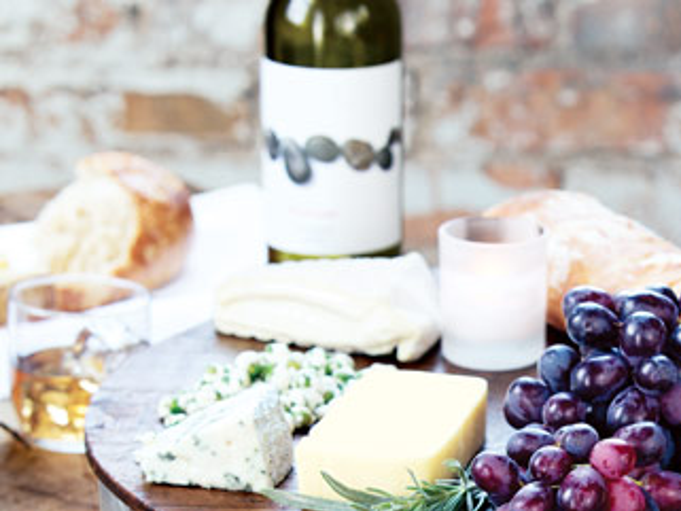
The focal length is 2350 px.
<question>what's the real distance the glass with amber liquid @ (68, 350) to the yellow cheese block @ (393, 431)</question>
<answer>29 centimetres</answer>
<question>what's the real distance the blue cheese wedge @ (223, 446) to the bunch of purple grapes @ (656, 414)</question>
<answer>20 centimetres</answer>
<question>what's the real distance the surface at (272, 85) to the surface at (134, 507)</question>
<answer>40 centimetres</answer>
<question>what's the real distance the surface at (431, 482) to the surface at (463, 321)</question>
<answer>23 centimetres</answer>
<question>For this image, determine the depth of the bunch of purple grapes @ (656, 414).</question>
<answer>109 centimetres</answer>
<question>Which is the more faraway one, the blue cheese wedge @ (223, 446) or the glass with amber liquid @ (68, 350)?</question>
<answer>the glass with amber liquid</answer>
